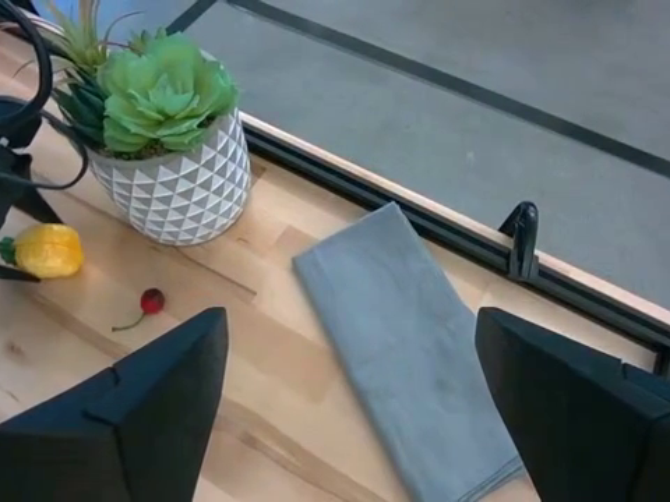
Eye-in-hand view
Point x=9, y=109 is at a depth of 34 centimeters.
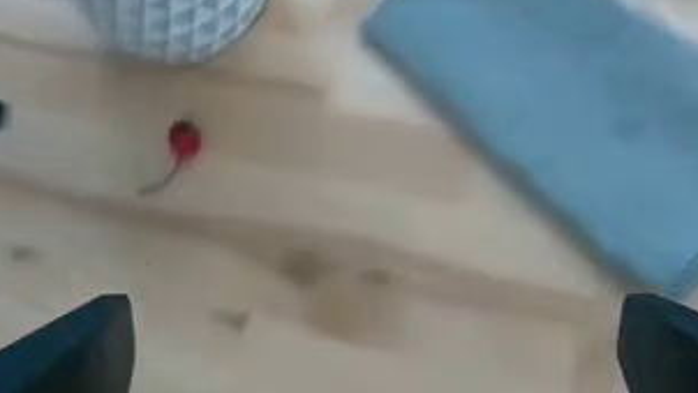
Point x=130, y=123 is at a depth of 48 centimeters.
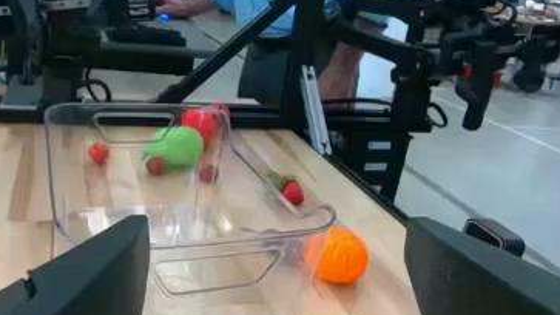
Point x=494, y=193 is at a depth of 240 centimeters.
